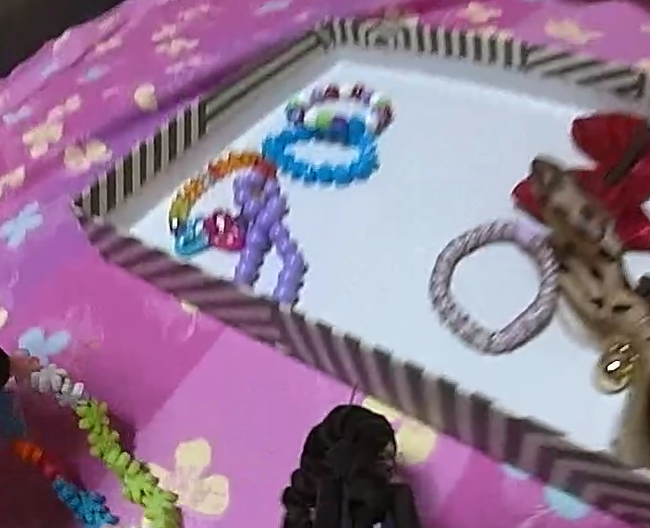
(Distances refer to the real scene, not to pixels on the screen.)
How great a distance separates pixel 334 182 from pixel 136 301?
0.382 ft

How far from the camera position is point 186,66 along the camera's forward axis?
43.0cm

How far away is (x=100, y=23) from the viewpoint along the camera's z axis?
673 mm

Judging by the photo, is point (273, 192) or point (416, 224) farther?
point (273, 192)

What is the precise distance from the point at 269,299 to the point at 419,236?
91mm

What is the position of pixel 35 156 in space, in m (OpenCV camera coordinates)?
(-0.233, -0.094, 0.410)

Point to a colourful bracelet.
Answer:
(103, 450)

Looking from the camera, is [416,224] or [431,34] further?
[431,34]

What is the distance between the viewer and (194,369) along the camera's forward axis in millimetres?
228

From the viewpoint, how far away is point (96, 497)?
0.185 metres

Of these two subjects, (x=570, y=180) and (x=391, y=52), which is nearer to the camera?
(x=570, y=180)

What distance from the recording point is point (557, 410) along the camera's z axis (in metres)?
0.178

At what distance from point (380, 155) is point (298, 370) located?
14.0cm

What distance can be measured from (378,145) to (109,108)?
0.241 metres

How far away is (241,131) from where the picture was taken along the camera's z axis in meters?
0.352

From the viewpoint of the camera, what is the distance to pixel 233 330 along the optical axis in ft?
0.783

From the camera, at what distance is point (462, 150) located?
294mm

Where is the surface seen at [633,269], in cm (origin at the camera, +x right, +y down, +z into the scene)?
(13.0, -0.2, 21.4)
